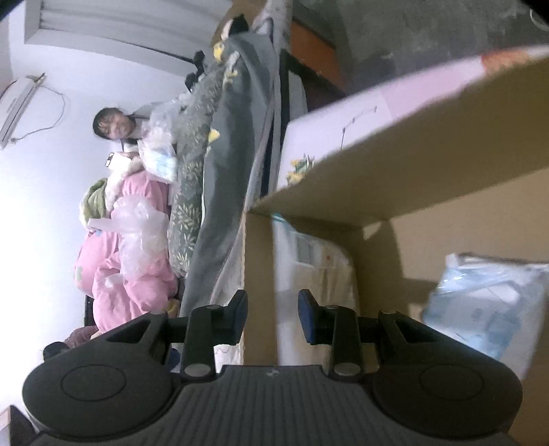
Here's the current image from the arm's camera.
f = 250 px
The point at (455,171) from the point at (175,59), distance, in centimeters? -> 269.2
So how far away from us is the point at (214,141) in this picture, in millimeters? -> 428
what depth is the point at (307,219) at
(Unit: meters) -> 0.213
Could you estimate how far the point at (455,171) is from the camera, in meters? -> 0.131
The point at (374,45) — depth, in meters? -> 0.809
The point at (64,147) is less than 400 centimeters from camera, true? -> yes
